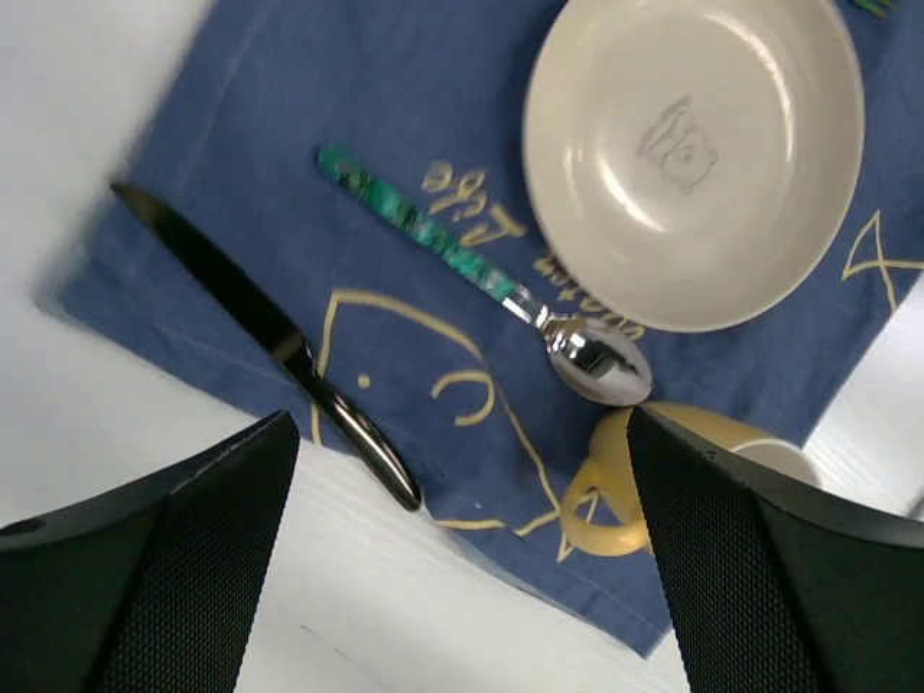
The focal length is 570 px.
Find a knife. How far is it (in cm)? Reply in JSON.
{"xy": [191, 246], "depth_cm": 26.5}
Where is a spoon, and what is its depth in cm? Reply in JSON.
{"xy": [592, 354], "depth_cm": 31.2}
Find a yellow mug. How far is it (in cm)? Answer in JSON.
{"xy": [604, 472], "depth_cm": 29.9}
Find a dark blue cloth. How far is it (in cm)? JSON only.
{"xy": [415, 83], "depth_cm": 27.8}
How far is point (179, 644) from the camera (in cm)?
8.8
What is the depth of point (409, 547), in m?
0.323
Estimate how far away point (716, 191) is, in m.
0.326
